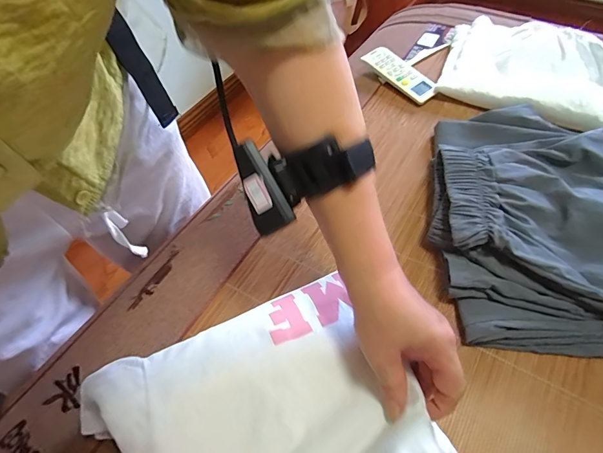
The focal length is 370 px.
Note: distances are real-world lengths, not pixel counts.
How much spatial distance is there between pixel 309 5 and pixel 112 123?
0.217 meters

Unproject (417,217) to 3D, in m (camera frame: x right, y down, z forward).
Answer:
(0.140, -0.011, 0.436)

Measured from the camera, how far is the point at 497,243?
34.4cm

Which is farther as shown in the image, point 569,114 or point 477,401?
point 569,114

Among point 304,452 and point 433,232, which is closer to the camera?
point 304,452

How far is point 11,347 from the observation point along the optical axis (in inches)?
16.75

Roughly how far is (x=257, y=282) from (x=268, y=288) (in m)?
0.015

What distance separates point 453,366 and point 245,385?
6.10 inches

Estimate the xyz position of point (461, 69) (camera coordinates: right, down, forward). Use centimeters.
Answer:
(25.1, -24.4, 56.1)

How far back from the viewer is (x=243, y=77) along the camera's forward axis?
26.9 centimetres

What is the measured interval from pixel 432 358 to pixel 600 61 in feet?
1.721

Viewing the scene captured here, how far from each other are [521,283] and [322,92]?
0.850 feet

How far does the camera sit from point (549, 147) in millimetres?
429

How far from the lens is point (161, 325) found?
1.310 ft

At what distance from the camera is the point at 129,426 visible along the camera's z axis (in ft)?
0.879

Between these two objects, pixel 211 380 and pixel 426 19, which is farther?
pixel 426 19

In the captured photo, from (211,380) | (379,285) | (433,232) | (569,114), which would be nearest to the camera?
(379,285)

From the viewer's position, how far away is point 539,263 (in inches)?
13.05

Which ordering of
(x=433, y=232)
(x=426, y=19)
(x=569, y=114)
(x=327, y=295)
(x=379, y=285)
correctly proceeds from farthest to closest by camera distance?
1. (x=426, y=19)
2. (x=569, y=114)
3. (x=433, y=232)
4. (x=327, y=295)
5. (x=379, y=285)

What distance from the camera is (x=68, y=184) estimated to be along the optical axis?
12.84 inches

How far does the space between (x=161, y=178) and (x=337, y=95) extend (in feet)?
0.980

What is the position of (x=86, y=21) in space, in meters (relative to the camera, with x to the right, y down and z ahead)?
(-0.099, -0.095, 0.185)

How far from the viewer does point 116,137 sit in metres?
0.362
